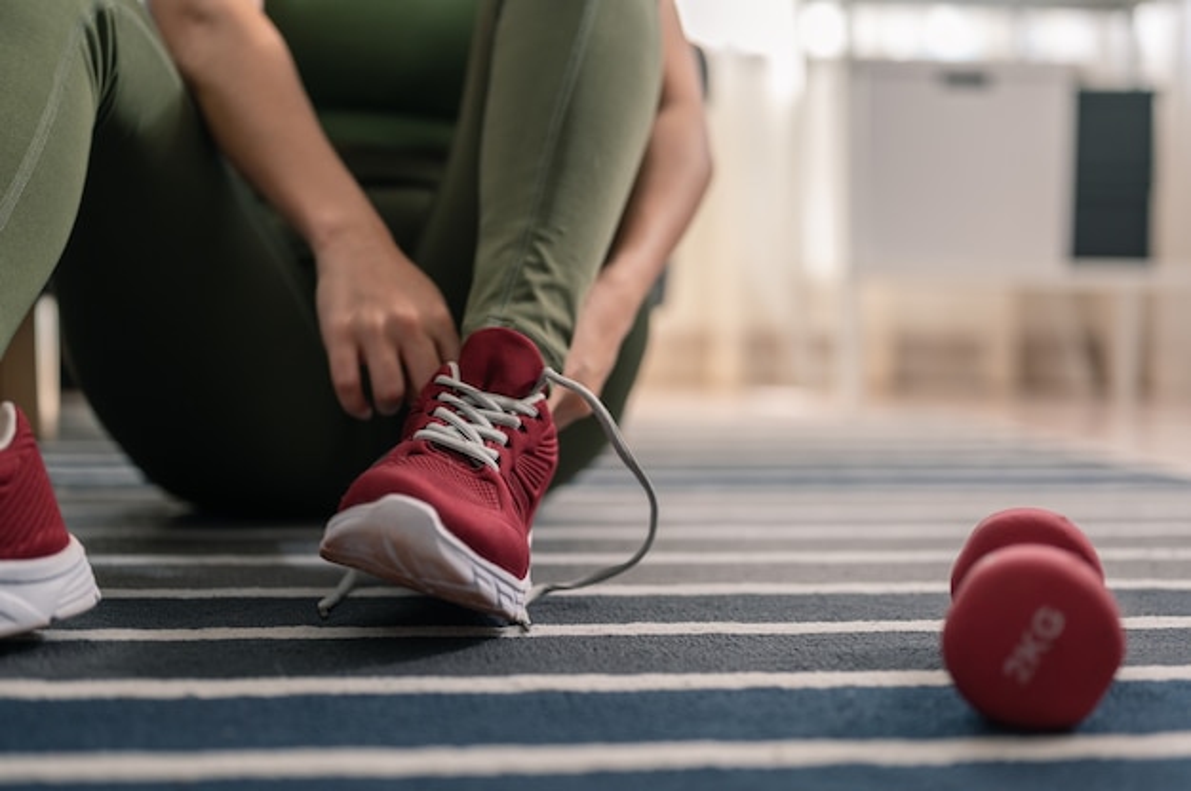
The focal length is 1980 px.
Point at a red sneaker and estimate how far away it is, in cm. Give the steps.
Position in the image: (457, 482)
Edge pixels: (411, 584), (526, 341)
Span in pixels = sqrt((526 - 411)^2 + (584 - 341)^2) = 269 px
Real span: about 13.9 cm
Distance from the camera = focal length * real span / span in pixels = 1980 * 13.9 / 269 = 102.3 cm
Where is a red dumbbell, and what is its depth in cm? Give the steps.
Position in the image: (1032, 622)
Edge pixels: (1018, 508), (1043, 729)
Span in pixels = sqrt((1043 - 1018)^2 + (729 - 508)^2) = 222 px
Real span: about 10.0 cm
Distance from the camera = focal length * real span / span in pixels = 1980 * 10.0 / 222 = 89.2 cm
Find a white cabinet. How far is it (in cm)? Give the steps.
Position in the image: (959, 168)
Edge pixels: (849, 173), (1073, 160)
Span in pixels = sqrt((1073 - 849)^2 + (173 - 160)^2) = 224 px
Real span: about 36.2 cm
Distance from the camera = focal length * real span / span in pixels = 1980 * 36.2 / 224 = 320.0 cm
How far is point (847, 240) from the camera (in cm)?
320.6
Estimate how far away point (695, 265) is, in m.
3.79
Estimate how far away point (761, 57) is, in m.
3.69
